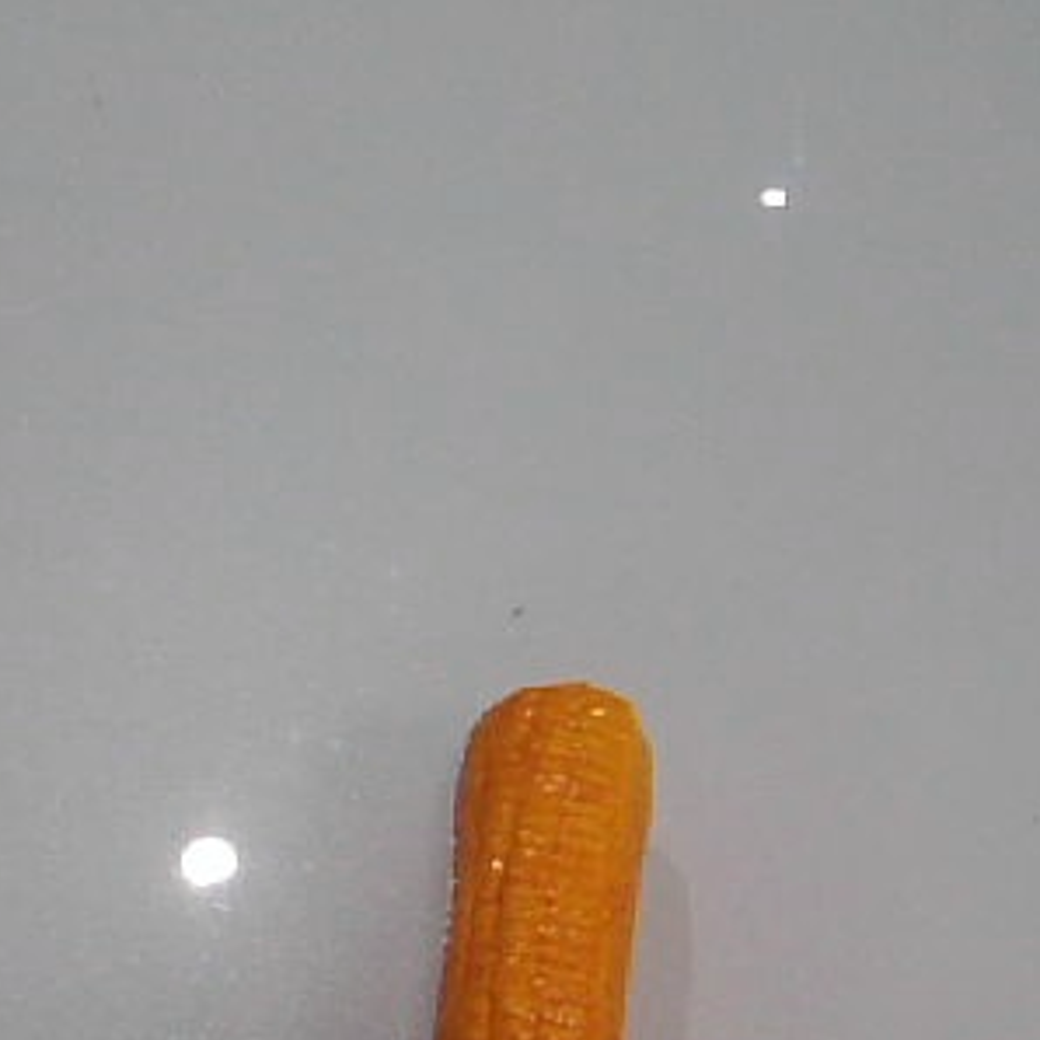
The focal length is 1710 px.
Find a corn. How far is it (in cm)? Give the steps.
Pixel: (553, 797)
Edges: (446, 978), (626, 996)
Size in pixels = sqrt((626 - 446)**2 + (996 - 978)**2) = 181 px
Actual size ~ 3.8 cm
Distance = focal length * actual size / size in pixels = 1710 * 3.8 / 181 = 35.9 cm
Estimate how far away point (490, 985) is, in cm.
34.8
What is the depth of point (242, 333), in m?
0.524
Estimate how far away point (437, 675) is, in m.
0.448
